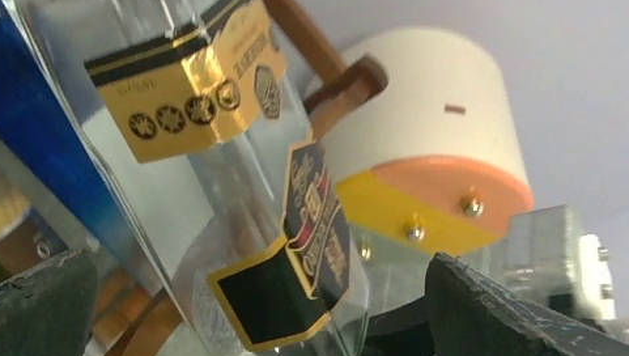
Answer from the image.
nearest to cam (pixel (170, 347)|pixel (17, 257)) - pixel (17, 257)
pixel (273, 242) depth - 0.189 m
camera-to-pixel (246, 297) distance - 0.202 m
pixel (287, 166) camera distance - 0.197 m
